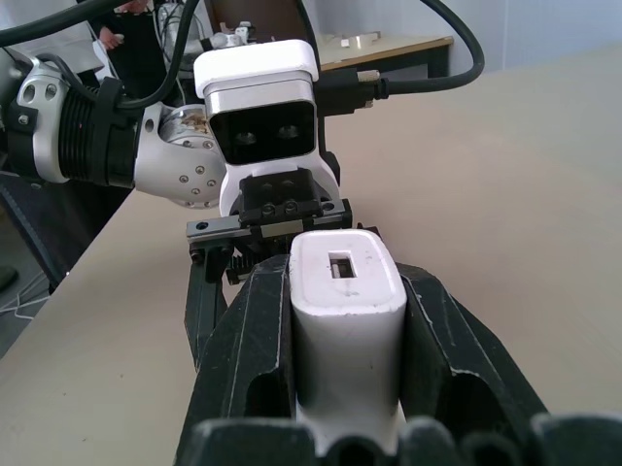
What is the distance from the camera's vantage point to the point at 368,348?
2.81 inches

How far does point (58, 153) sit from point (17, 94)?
36mm

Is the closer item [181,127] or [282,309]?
[282,309]

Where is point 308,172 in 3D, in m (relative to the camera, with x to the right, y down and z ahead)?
(0.001, -0.028, 0.177)

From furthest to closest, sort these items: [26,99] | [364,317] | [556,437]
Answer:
[26,99] > [364,317] > [556,437]

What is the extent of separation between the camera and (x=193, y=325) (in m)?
0.151

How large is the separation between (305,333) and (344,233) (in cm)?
3.0

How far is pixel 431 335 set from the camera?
0.063 meters

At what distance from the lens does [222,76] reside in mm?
139

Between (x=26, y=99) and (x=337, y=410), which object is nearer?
(x=337, y=410)

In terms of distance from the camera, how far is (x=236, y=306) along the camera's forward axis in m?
0.071

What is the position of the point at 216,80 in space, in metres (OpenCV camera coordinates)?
(-0.033, -0.055, 0.139)

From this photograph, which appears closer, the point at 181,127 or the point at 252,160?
the point at 252,160

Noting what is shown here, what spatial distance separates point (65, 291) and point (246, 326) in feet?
0.979

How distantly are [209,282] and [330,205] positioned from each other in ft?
0.212

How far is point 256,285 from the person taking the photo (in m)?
0.076

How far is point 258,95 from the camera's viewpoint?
141mm

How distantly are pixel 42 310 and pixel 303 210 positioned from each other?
0.784 ft

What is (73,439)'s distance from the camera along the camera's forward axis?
0.182 m

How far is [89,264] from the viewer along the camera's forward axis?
0.333 meters

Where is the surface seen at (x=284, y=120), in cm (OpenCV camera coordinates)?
(-0.9, -4.4, 15.1)

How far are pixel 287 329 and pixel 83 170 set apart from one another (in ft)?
0.706

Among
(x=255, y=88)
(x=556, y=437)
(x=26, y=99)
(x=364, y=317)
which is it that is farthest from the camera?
(x=26, y=99)
